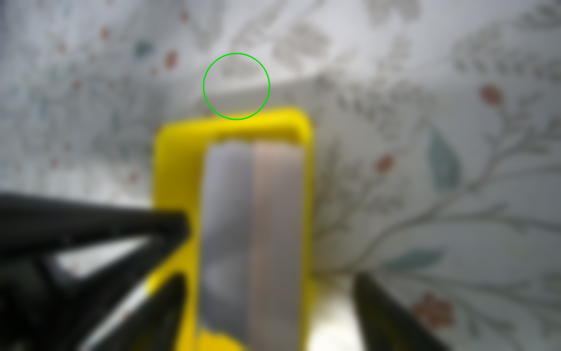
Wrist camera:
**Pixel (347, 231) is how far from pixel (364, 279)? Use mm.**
25

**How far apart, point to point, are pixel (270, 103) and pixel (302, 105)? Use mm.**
22

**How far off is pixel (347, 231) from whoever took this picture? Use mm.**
110

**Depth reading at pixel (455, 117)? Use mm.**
93

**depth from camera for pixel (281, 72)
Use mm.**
132

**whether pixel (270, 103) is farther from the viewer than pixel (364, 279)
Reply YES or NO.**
YES

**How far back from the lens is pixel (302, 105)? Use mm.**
125

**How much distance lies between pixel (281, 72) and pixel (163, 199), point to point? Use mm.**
108

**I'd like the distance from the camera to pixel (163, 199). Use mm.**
121

